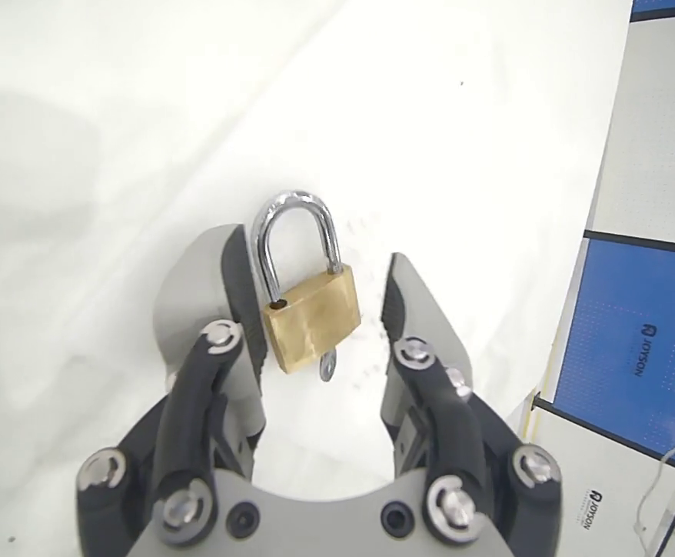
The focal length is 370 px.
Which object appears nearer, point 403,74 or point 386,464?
point 403,74

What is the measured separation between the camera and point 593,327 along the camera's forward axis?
2.913 meters

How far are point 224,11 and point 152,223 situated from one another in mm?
73

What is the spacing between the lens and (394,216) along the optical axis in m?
0.200

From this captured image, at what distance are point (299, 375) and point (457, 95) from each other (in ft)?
0.598

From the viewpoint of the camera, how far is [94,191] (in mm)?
105

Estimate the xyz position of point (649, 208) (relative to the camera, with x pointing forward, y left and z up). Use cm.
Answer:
(246.6, -215.6, 48.4)

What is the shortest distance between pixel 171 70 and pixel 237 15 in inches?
1.21

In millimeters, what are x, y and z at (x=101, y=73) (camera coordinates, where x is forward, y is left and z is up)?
(97, 66, 57)

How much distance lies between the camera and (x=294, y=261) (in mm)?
162

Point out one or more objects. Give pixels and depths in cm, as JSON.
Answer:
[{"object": "lock", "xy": [311, 321], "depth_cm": 16.1}, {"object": "table", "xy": [84, 13], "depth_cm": 9.0}]

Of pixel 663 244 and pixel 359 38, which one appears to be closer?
pixel 359 38

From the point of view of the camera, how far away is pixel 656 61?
87.80 inches

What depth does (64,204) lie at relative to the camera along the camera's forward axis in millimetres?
100

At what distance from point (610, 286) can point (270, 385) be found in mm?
3329

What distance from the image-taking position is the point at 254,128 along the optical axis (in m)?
0.132

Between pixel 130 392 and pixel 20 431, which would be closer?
pixel 20 431

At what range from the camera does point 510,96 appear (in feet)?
0.840
